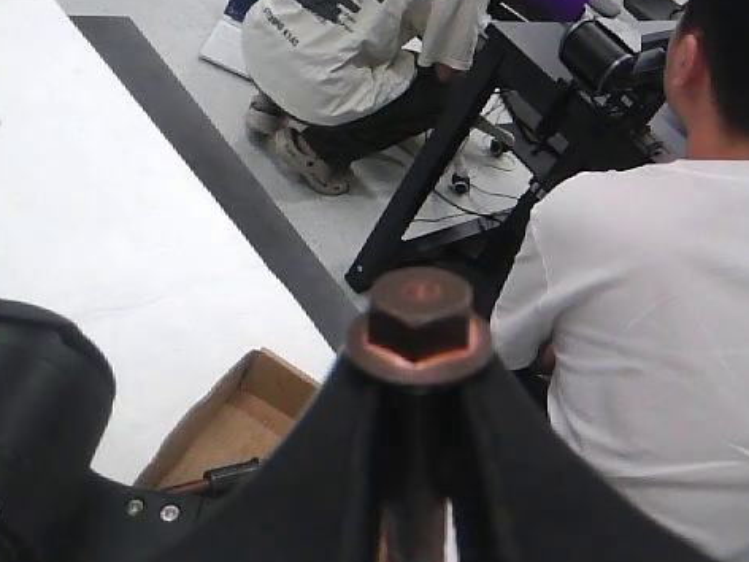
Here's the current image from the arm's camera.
From this photo, how wide is the bolt located at <422, 308>? Measure in m.
Answer: Best guess: 0.013m.
Tell me the distance from the viewpoint to the bolt located at <422, 308>. Measure in m.
Answer: I'd say 0.098m.
how far away is the cardboard box located at <253, 407> from the camera in this shot
Measure in m.
Answer: Somewhere near 0.581m.
dist the cardboard box located at <253, 407> to the bolt located at <422, 308>? Measure in m.
Answer: That's roughly 0.520m.
